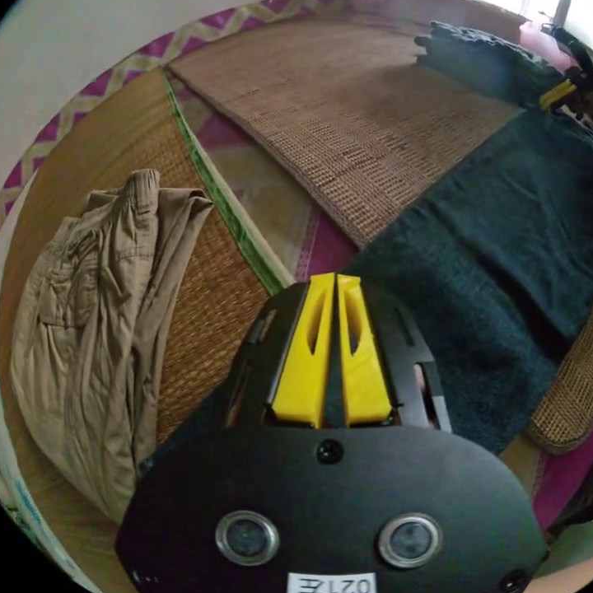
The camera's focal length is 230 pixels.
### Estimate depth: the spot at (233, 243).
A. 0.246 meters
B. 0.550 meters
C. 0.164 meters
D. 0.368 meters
A

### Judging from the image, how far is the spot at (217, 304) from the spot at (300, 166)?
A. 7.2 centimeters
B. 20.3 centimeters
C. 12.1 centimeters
B

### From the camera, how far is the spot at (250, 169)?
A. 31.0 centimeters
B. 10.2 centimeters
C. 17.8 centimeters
A

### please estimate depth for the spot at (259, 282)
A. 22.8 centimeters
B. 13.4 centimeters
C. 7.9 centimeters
A

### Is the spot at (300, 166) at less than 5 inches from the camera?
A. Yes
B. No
B

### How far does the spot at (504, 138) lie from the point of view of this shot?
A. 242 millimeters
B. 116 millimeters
A

